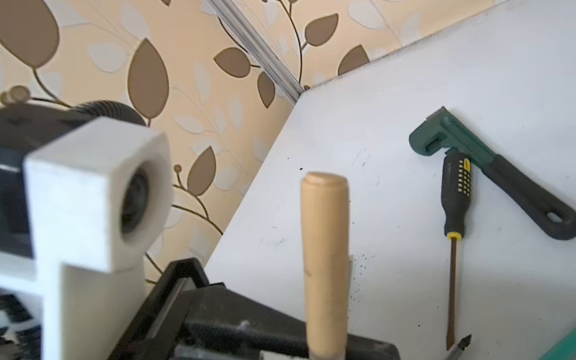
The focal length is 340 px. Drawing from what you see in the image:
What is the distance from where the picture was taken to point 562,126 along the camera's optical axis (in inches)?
12.79

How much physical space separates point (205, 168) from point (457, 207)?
55.9cm

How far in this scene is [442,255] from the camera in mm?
329

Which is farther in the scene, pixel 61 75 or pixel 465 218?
pixel 61 75

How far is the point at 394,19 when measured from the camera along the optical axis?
25.50 inches

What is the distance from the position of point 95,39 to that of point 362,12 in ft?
1.663

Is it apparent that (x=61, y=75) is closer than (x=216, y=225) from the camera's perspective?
Yes

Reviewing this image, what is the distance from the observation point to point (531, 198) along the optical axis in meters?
0.286

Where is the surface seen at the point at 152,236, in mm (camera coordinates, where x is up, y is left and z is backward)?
(-16, 41, -104)

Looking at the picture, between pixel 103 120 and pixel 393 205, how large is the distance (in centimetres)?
36.9

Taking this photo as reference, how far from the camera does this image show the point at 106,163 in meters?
0.080

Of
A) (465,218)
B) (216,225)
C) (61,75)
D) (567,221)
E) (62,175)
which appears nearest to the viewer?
(62,175)

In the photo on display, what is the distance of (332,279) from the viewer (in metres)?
0.091

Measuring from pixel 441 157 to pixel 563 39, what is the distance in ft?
0.615

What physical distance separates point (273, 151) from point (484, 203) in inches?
19.94

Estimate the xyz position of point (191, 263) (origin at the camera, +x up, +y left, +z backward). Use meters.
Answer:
(-0.038, 0.046, -0.164)

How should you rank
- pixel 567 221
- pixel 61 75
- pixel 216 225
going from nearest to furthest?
1. pixel 567 221
2. pixel 61 75
3. pixel 216 225

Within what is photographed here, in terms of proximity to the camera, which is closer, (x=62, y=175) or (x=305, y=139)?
(x=62, y=175)

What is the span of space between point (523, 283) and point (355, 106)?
16.84 inches

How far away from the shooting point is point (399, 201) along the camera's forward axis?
411mm

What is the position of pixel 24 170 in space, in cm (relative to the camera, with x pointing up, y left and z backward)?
(0.2, 5.8, -7.6)

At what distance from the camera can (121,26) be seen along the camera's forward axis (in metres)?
0.680

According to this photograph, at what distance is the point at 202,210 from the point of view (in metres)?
0.750
